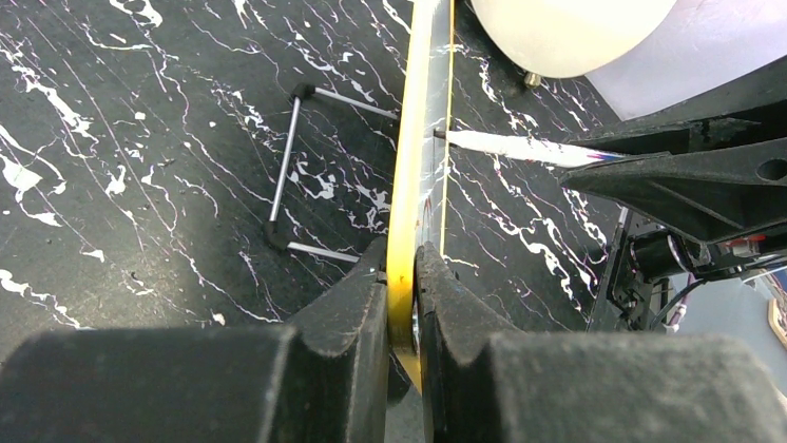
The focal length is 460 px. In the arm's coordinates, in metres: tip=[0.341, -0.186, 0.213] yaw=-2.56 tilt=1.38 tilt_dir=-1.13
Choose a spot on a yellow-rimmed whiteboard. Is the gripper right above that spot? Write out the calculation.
Yellow-rimmed whiteboard: at (422, 152)
Where the gripper would land: (229, 333)
Gap right in the picture ≈ -0.012 m (measured parallel to the ground, though from here the point appears right of the landing spot)
Gap up in the picture ≈ 0.019 m
Picture right, in the arm's axes = (cos(yaw), sin(yaw)) = (cos(-2.56), sin(-2.56)) = (-0.836, -0.549)
Picture up, in the arm's axes = (-sin(yaw), cos(yaw)) = (0.549, -0.836)
Move = gap right · picture right + gap up · picture up = -0.012 · (-0.836, -0.549) + 0.019 · (0.549, -0.836) = (0.020, -0.009) m
Target = tip + move = (0.341, -0.186) + (0.020, -0.009) = (0.361, -0.195) m
Length of the move = √(0.020² + (-0.009)²) = 0.022 m
Lined up (within 0.02 m)? 0.022 ≥ 0.02, so no
